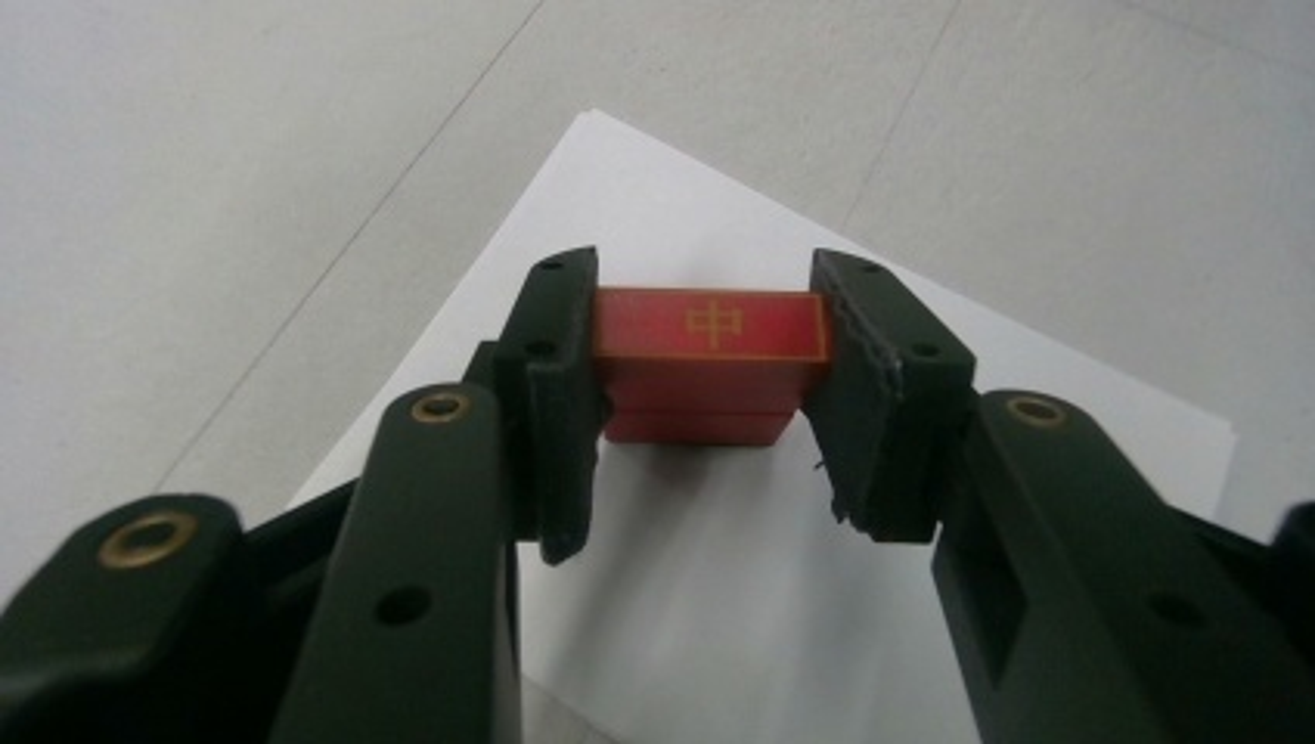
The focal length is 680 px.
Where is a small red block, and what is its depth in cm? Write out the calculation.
Pixel: (711, 364)
Edges: (603, 367), (820, 367)
Apparent size = 820 − 603 = 217 px
Physical size ≈ 3.0 cm
Distance = focal length × physical size / apparent size = 680 × 3.0 / 217 = 9.4 cm
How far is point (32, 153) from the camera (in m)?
0.15
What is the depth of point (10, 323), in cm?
13.7
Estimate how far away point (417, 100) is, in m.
0.16
